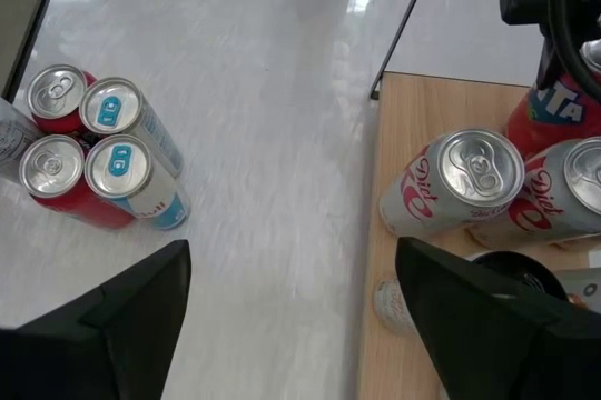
1. Someone sees this photo reflected in a mirror. Which half, left or right, should they look at to find the pink-lettered can at column 563, row 207?
left
2. Which is horizontally closer to the right edge of the image, the pink-lettered can at column 563, row 207 or the red can at column 53, row 182?
the pink-lettered can
3. If you stood where the camera is, facing the same way, which way, right or left, would you turn your head to look straight at the red can at column 53, row 182?
left
